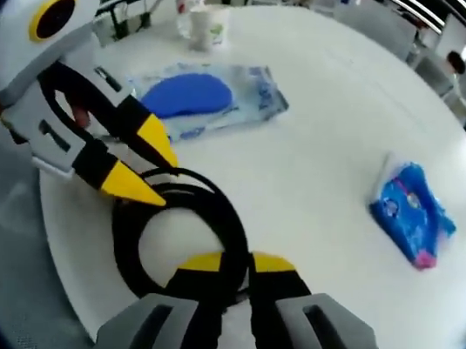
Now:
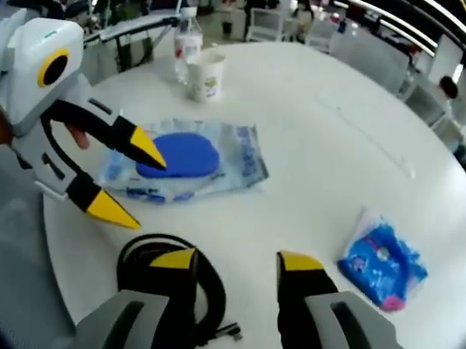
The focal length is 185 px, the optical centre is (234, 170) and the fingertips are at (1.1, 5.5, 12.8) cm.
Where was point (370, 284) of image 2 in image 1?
[403, 233]
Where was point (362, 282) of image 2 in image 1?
[395, 230]
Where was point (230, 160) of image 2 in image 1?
[243, 96]
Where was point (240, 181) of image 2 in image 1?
[257, 114]
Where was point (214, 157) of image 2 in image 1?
[226, 93]
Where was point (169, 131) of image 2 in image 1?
[174, 74]
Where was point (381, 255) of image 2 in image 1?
[412, 201]
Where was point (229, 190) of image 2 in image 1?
[244, 123]
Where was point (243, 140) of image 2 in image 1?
[256, 77]
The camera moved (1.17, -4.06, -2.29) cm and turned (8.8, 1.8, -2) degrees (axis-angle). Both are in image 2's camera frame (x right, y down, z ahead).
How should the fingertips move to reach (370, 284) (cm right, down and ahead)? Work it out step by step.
Same point in image 1: (403, 233)
Lens distortion: too large to triangulate
Depth ≈ 13.5 cm
Right of the camera ≈ 15.4 cm
Down from the camera ≈ 12.8 cm
Offset = (right, down, depth) - fingertips = (15.4, 12.8, 13.5) - (1.1, 5.5, 12.8) = (14.3, 7.3, 0.7) cm
Is that point where the fingertips would close? no
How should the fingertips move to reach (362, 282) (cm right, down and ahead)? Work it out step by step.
Same point in image 1: (395, 230)
Lens distortion: too large to triangulate
Depth ≈ 13.9 cm
Right of the camera ≈ 14.3 cm
Down from the camera ≈ 12.4 cm
Offset = (right, down, depth) - fingertips = (14.3, 12.4, 13.9) - (1.1, 5.5, 12.8) = (13.2, 6.9, 1.1) cm
Is that point where the fingertips would close? no
